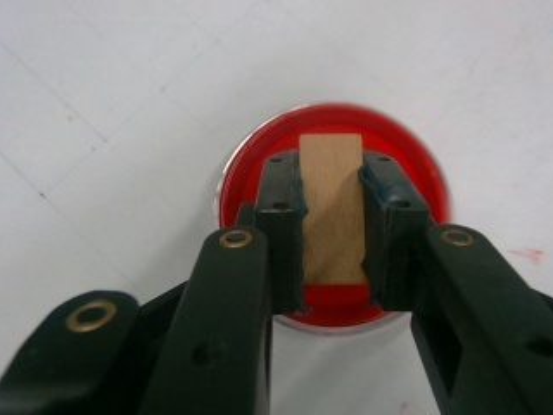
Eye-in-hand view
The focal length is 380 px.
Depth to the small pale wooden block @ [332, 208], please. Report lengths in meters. 0.098 metres
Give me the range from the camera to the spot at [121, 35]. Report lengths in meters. 0.161 metres
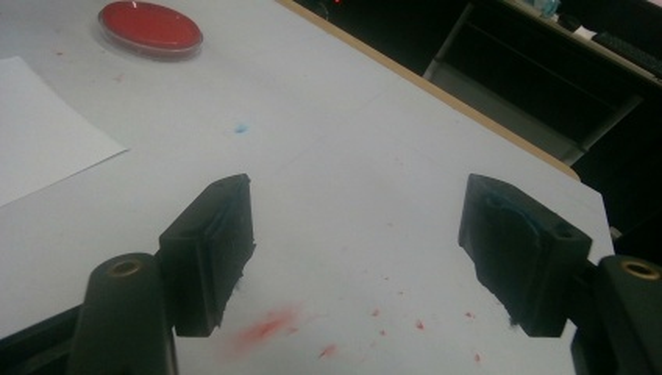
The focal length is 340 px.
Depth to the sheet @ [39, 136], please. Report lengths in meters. 0.187 metres
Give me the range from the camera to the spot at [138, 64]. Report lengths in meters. 0.265 metres
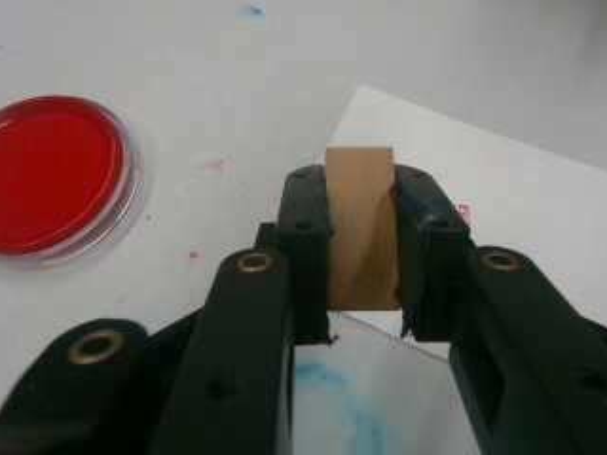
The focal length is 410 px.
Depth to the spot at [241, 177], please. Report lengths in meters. 0.189 metres
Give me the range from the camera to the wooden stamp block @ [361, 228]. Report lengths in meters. 0.099 metres
